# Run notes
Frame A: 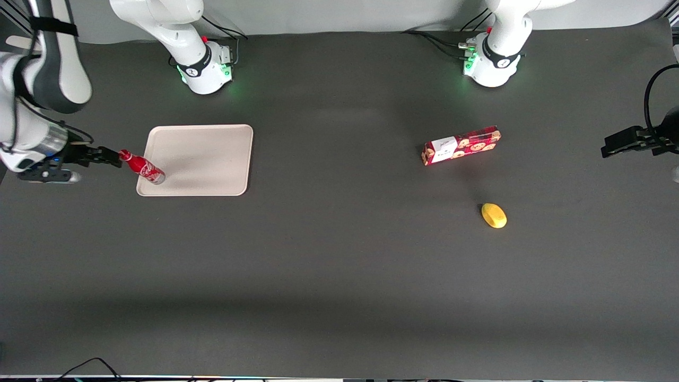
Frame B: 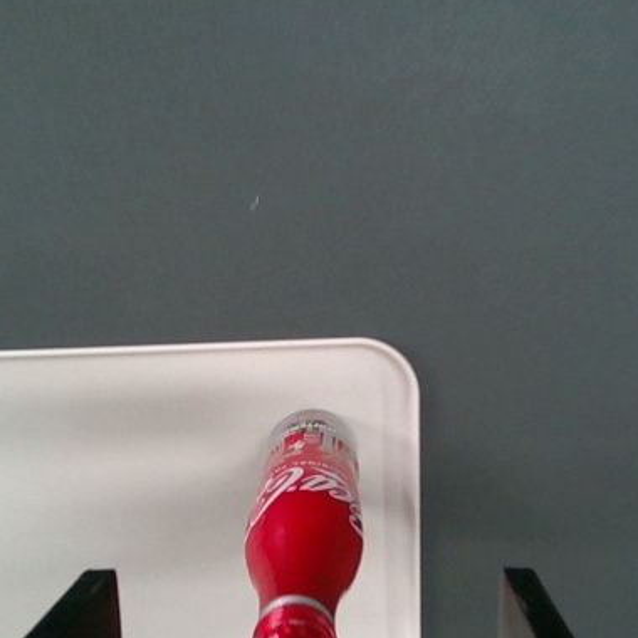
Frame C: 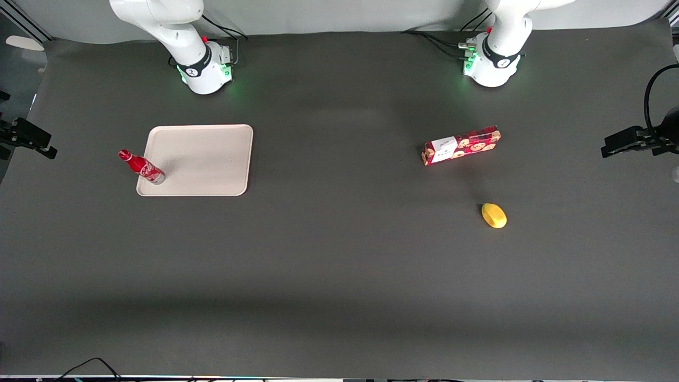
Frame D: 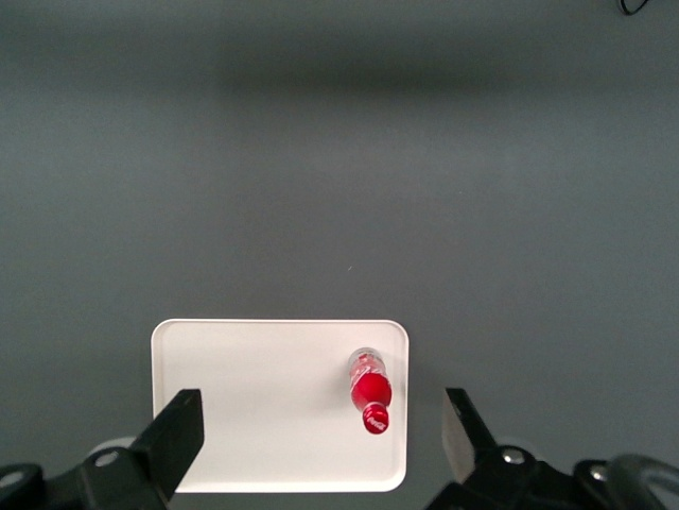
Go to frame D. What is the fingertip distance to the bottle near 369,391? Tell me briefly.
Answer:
Approximately 0.326 m.
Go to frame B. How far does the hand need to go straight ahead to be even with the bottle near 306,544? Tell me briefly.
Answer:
0.080 m ahead.
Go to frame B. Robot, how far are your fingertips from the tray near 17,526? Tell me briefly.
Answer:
Close to 0.282 m.
